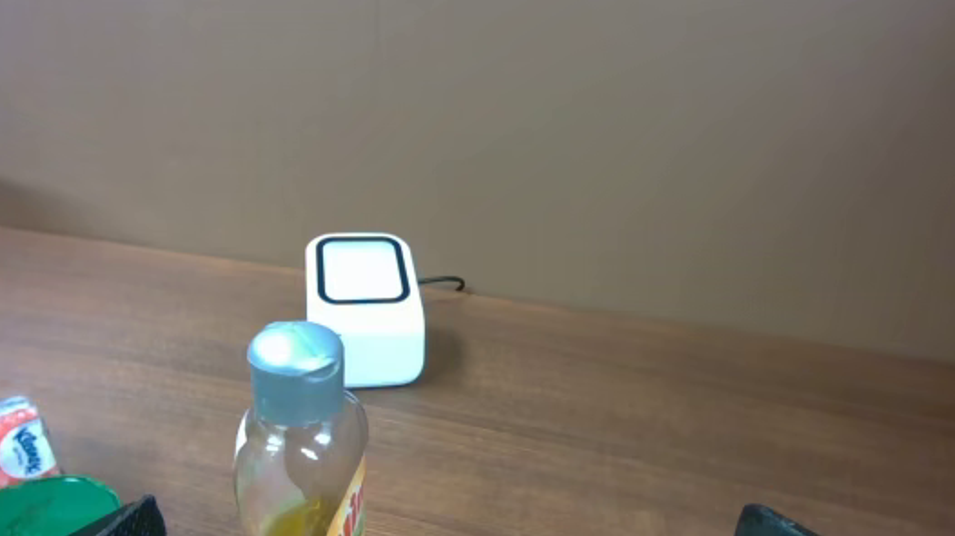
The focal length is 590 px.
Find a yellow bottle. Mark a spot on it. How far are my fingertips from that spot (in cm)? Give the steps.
Where the fingertips would meet: pixel (446, 533), depth ≈ 9.5 cm
Yellow bottle: pixel (305, 429), depth ≈ 19.6 cm
Ahead = object depth - fingertip depth = 19.6 - 9.5 = 10.1 cm
Right of the fingertips ≈ -4.7 cm
Down from the fingertips ≈ 0.3 cm
Distance = √(ahead² + right² + down²) = √(10.1² + (-4.7)² + 0.3²) = 11.1 cm
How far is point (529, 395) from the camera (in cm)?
46.9
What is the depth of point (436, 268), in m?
0.646
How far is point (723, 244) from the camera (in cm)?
57.0
